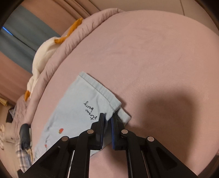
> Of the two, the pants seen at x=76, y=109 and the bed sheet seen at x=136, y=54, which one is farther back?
pants
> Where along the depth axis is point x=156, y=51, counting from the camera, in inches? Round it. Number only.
5
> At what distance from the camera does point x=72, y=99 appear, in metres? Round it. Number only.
0.18
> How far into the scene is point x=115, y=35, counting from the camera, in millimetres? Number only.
204
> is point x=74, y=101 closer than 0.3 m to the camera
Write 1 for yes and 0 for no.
1
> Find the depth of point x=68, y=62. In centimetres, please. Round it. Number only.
34
